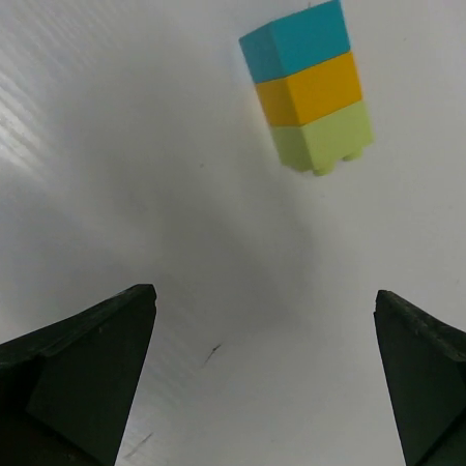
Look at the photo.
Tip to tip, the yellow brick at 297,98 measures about 4.2cm.
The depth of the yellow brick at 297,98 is 15.8cm.
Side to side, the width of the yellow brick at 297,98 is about 1.9cm.
